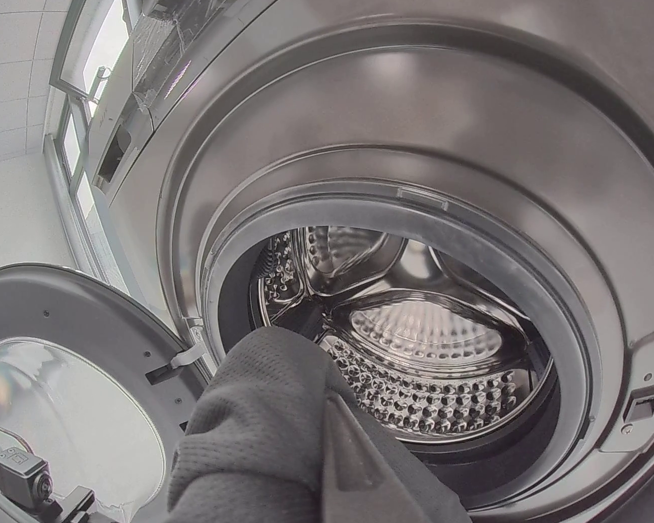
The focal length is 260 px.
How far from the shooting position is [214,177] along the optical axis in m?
0.166

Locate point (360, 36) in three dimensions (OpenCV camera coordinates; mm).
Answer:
(16, -95, 89)

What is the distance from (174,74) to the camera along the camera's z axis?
13.6cm

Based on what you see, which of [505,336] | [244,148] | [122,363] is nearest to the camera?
[244,148]

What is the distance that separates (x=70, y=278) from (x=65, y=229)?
12.848ft

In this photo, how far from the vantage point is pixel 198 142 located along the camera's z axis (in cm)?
15.7

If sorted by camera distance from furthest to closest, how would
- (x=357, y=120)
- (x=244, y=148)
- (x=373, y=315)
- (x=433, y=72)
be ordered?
1. (x=373, y=315)
2. (x=244, y=148)
3. (x=357, y=120)
4. (x=433, y=72)

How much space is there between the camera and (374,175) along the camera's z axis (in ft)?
0.378

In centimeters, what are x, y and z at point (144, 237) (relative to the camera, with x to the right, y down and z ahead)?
(-20.2, -2.6, 25.0)

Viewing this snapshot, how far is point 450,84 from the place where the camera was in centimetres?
8.5

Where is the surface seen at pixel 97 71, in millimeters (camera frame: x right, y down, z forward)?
(-1847, -1560, 1340)

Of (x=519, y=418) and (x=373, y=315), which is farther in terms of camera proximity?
(x=373, y=315)

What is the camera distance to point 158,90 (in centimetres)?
14.8

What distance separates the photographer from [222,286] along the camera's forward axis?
0.690 feet

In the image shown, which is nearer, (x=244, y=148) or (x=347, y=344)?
(x=244, y=148)

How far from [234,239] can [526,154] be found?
170 mm

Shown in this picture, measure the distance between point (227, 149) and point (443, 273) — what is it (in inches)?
14.44

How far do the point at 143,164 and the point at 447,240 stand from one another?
24.9 cm

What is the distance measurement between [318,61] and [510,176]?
0.319ft

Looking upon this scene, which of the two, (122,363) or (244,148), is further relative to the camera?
(122,363)

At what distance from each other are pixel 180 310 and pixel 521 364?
506 mm

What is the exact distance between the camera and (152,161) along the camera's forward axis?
18.8cm

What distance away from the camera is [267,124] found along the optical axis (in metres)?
0.131
